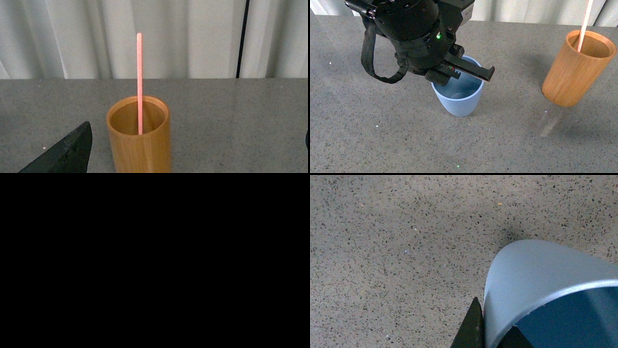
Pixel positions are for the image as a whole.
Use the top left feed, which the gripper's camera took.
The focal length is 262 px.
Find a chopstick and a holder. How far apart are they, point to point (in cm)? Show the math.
Chopstick: pixel (139, 80), depth ≈ 35.7 cm
Holder: pixel (139, 162), depth ≈ 32.1 cm
Difference across the image ≈ 10.0 cm
Depth difference = 35.7 − 32.1 = 3.6 cm
Total distance = √(difference across the image² + depth difference²) = √(10.0² + 3.6²) = 10.6 cm
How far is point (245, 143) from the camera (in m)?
0.46
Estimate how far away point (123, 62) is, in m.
0.64
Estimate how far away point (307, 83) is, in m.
0.62
